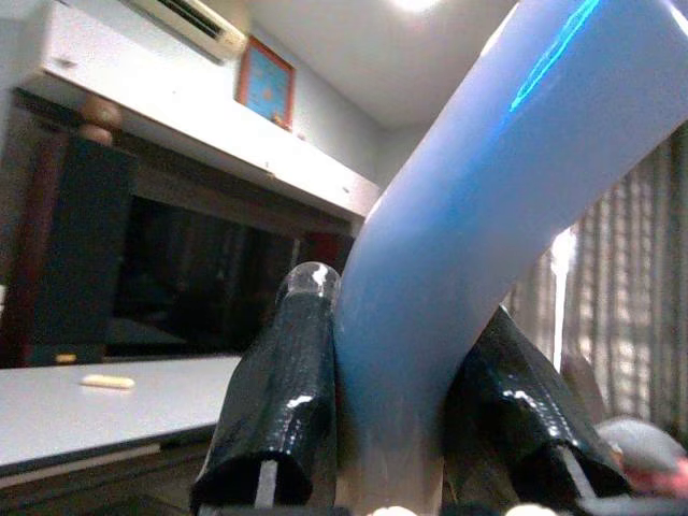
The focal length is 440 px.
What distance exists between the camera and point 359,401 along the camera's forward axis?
66 millimetres

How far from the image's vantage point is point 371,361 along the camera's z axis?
6.4cm

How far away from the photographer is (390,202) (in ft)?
0.20

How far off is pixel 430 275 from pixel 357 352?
0.053 ft

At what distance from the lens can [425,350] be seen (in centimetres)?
6.2

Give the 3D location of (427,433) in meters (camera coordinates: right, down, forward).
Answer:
(0.013, 0.028, 0.066)

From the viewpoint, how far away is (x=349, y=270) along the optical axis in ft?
0.22

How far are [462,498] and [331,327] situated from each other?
0.099 ft

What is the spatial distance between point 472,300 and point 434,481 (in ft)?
0.10

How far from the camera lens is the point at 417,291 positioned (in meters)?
0.06

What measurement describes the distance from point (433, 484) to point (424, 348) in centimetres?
2.4

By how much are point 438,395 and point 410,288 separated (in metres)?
0.02

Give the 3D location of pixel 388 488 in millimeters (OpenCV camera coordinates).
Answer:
(7, 37, 67)

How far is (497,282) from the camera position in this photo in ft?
0.20

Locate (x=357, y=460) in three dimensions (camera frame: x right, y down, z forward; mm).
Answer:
(2, 33, 67)

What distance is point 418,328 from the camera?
0.202 feet

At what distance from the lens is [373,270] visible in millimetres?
62
